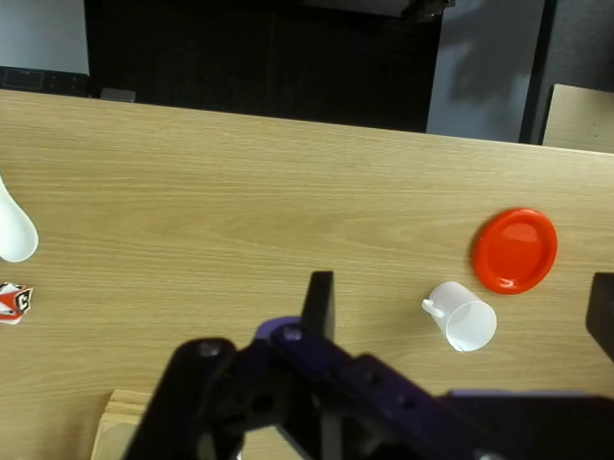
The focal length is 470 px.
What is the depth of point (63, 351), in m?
0.603
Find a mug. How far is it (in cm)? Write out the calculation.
Position in the image: (462, 317)
Opposite edges: (439, 284), (485, 345)
Apparent size = √((485 - 439)² + (345 - 284)²) = 76 px
Real size ≈ 10.6 cm
Depth = focal length × real size / apparent size = 470 × 10.6 / 76 = 65.6 cm
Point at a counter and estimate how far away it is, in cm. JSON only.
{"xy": [255, 204], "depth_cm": 60.6}
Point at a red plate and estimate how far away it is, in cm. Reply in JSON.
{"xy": [517, 250], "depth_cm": 70.3}
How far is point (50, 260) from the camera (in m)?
0.569
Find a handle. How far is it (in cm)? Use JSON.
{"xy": [432, 308], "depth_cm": 64.0}
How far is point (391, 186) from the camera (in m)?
0.639
